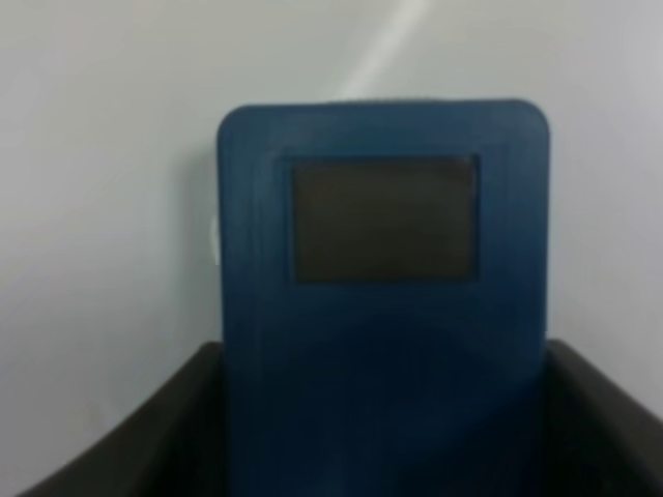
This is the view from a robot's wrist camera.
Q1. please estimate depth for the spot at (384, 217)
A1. 9.4 centimetres

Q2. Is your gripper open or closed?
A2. Open, fingers spread apart.

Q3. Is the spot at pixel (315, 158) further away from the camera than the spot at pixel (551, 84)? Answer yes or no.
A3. no

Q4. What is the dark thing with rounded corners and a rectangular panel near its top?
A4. It is a dark blue, box-like object, but the view is too blurry to say exactly what it is.

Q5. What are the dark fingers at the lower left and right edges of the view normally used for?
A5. They are your gripper's fingers, used for grasping and holding objects.

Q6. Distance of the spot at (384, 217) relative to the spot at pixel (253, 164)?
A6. 2.1 centimetres

